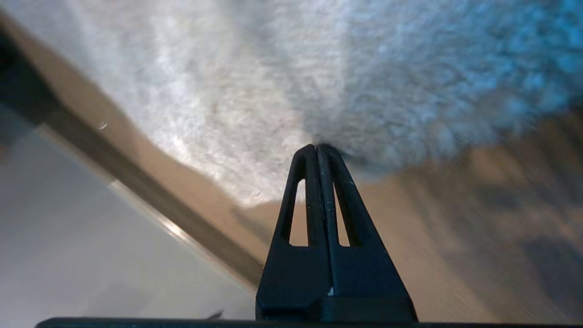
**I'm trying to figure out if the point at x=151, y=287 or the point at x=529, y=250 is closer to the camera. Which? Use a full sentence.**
Measured from the camera, the closer of the point at x=151, y=287 and the point at x=529, y=250 is the point at x=529, y=250.

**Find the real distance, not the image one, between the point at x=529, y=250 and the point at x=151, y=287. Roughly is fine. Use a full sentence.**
The distance separating the point at x=529, y=250 and the point at x=151, y=287 is roughly 28 inches.

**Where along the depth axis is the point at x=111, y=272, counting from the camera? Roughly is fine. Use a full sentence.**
The distance between the lens and the point at x=111, y=272 is 24 inches.

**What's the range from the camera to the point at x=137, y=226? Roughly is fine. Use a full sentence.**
The range from the camera to the point at x=137, y=226 is 26 inches.

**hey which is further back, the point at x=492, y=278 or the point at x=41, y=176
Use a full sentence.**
Comparing how far the point at x=492, y=278 and the point at x=41, y=176 are from the camera, the farther is the point at x=41, y=176.

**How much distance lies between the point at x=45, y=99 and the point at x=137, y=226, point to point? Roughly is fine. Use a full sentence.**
The point at x=45, y=99 and the point at x=137, y=226 are 13 inches apart.

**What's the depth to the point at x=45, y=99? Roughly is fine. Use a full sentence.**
Measured from the camera, the point at x=45, y=99 is 24 inches away.

